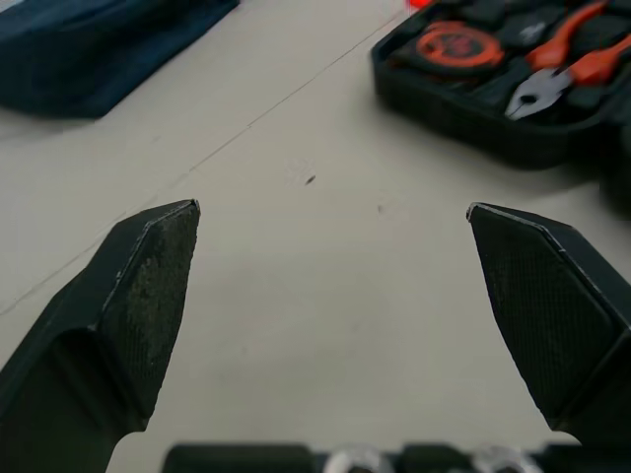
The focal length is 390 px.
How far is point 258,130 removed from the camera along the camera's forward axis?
1.034ft

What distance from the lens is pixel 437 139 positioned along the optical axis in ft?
0.912

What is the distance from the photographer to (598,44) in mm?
246

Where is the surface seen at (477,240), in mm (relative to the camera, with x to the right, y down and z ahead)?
(40, 1, 96)

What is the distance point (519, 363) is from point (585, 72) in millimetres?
232

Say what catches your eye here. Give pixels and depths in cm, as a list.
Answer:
- case (513, 89): 24.8 cm

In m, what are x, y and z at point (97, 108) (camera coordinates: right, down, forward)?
(-0.206, -0.119, 0.361)

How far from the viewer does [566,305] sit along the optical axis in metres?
0.064

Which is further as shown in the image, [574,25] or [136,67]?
[136,67]

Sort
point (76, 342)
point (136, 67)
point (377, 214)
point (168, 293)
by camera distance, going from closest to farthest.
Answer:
1. point (76, 342)
2. point (168, 293)
3. point (377, 214)
4. point (136, 67)

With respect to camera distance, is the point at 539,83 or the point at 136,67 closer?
the point at 539,83

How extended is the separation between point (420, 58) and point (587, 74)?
103 mm

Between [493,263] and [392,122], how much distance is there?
0.229 metres

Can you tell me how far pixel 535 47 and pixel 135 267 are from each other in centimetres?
30.0

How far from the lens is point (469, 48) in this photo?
0.270 m

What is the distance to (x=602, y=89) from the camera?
22.5cm

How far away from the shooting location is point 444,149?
0.884 ft

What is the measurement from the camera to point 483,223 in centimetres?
9.3
